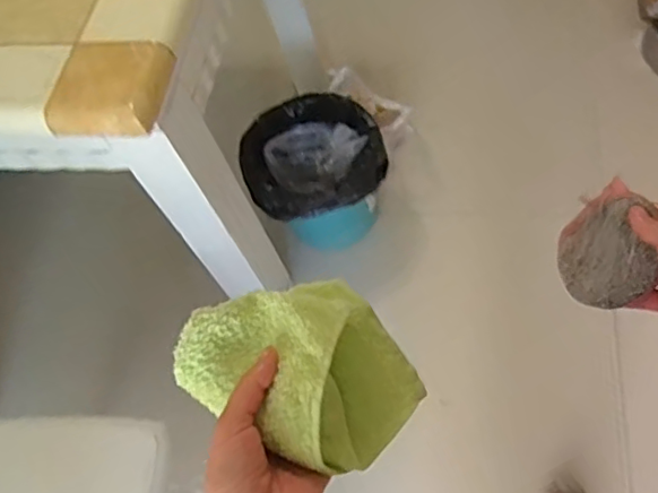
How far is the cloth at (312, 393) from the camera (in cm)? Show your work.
Endpoints: (195, 309), (377, 459)
Physical size ≈ 16.0 cm
Apparent size = √((377 − 195)² + (459 − 309)²) = 236 px
Focal length ≈ 660 px
Distance = focal length × physical size ÷ apparent size = 660 × 16.0 ÷ 236 = 44.7 cm
